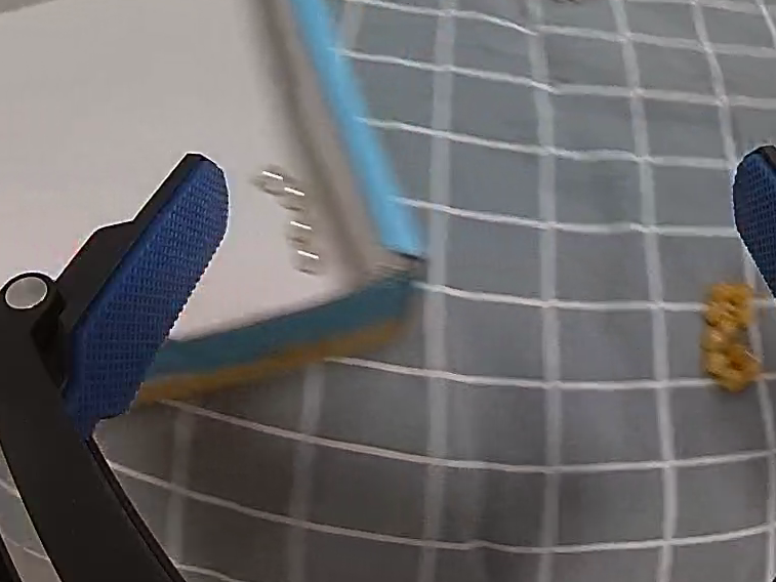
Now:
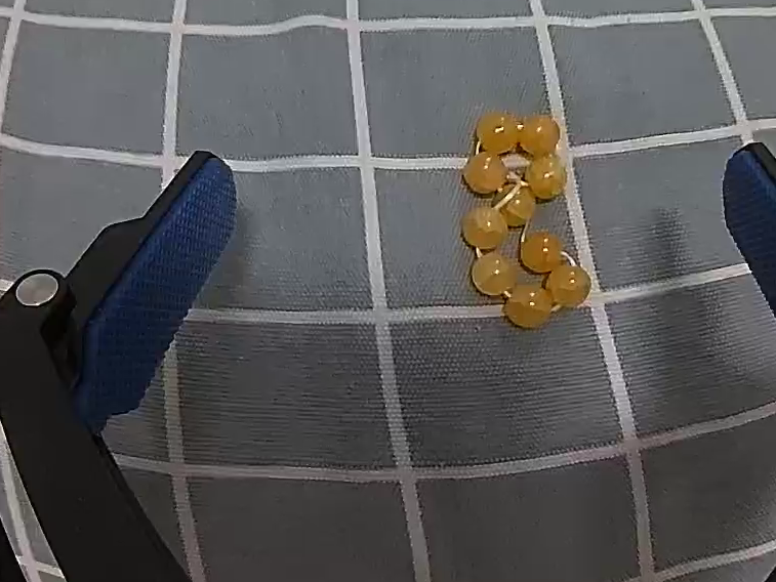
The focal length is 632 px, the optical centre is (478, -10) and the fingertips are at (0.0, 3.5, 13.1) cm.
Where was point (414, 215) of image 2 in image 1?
[680, 334]
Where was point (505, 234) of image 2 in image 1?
[722, 345]
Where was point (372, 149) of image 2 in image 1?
[659, 298]
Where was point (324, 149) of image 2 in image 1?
[634, 297]
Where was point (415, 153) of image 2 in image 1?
[682, 300]
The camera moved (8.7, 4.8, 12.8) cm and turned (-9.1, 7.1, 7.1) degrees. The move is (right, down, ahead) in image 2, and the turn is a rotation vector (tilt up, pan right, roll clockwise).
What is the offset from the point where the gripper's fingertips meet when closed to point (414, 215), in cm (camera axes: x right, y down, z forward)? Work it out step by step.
In image 1: (680, 334)
Lens distortion: too large to triangulate
Estimated depth ≈ 13.7 cm
Right of the camera ≈ -1.4 cm
Down from the camera ≈ 5.1 cm
From the fingertips = (right, down, depth) − fingertips = (-1.4, 5.1, 13.7) − (0.0, 3.5, 13.1) = (-1.4, 1.6, 0.6) cm
Between the fingers? maybe
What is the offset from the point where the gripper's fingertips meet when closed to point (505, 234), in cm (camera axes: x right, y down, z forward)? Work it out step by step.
In image 1: (722, 345)
Lens distortion: too large to triangulate
Estimated depth ≈ 13.5 cm
Right of the camera ≈ 0.6 cm
Down from the camera ≈ 5.5 cm
From the fingertips = (right, down, depth) − fingertips = (0.6, 5.5, 13.5) − (0.0, 3.5, 13.1) = (0.6, 2.0, 0.4) cm
Between the fingers? no
